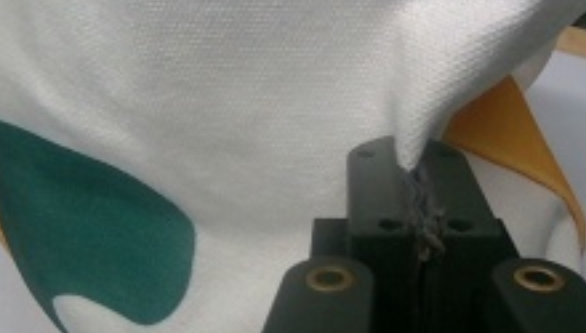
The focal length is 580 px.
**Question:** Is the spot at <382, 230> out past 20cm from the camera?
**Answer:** Nope

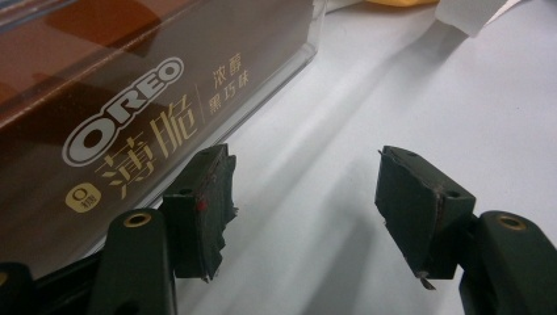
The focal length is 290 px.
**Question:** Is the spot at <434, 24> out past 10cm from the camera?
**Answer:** Yep

